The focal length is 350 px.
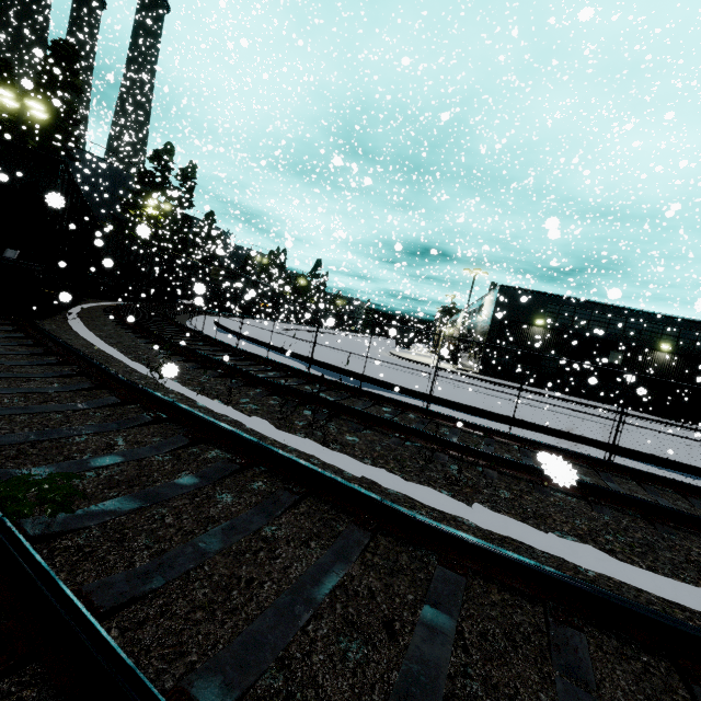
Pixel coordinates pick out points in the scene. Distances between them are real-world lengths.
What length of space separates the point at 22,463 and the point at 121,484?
81 centimetres

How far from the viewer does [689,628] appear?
2240mm

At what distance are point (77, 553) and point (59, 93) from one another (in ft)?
59.8

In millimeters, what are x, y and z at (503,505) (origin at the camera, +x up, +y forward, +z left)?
(-1900, 4297, -1873)

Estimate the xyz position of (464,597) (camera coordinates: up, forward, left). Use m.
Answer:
(-1.70, 2.41, -0.79)

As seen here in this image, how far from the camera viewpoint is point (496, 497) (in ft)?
14.6

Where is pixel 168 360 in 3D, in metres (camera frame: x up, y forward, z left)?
(-0.24, 8.18, 4.26)

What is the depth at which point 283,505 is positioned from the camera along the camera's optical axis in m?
3.01

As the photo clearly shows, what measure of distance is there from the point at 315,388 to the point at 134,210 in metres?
36.9

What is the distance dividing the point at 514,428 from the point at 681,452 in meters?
6.18

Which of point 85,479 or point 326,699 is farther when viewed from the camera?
point 85,479

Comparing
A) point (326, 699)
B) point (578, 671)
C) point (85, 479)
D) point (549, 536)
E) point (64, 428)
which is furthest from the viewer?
point (549, 536)

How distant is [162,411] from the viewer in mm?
4457

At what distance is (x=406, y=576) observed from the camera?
8.20ft

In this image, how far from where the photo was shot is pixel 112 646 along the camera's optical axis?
1358 mm

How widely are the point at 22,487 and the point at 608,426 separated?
1698cm

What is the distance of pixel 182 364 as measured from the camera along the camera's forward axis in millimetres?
8055

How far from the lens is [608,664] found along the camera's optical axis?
2.11 metres

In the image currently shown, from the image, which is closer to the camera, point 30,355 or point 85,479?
point 85,479

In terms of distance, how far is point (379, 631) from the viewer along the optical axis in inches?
78.7

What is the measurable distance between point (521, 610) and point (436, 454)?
9.67ft

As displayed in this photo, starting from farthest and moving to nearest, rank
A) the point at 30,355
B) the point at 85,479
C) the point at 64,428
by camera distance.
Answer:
the point at 30,355 → the point at 64,428 → the point at 85,479

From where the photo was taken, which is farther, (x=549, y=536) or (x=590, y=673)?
(x=549, y=536)
